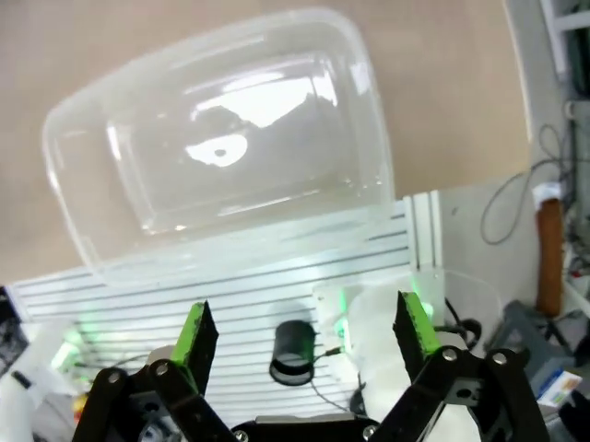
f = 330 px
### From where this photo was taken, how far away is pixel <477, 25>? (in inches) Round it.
12

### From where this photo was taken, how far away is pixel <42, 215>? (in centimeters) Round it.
41

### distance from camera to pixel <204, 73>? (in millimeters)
339

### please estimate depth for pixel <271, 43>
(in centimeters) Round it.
32

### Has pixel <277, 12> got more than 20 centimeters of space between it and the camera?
Yes

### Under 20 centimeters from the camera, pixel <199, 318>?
Yes

